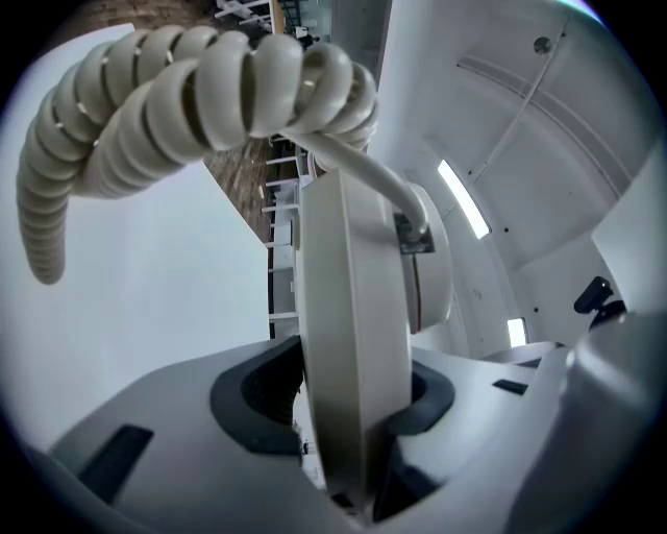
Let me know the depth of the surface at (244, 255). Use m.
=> Around 0.52 meters
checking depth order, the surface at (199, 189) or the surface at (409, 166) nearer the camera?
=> The surface at (199, 189)
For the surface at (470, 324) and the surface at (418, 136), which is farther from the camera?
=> The surface at (418, 136)
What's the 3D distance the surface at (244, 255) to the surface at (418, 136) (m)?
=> Around 3.54 meters
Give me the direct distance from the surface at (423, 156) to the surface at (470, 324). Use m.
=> Around 3.19 meters
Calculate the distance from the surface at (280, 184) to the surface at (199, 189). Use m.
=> Around 3.09 meters
